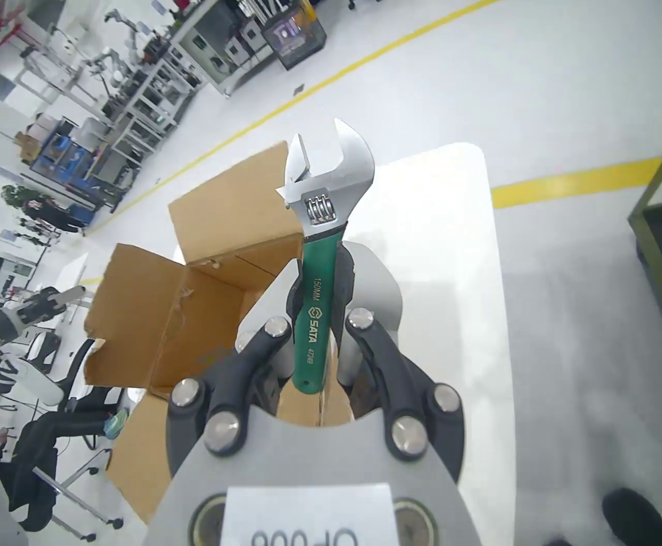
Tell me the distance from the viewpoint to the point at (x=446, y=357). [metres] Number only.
0.32
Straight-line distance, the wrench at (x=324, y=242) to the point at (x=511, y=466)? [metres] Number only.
0.33
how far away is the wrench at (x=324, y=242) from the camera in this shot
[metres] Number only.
0.12
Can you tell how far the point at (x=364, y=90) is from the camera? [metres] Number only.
1.66
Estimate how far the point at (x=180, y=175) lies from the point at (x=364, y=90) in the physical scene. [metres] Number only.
2.56
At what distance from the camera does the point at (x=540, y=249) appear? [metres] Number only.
0.81
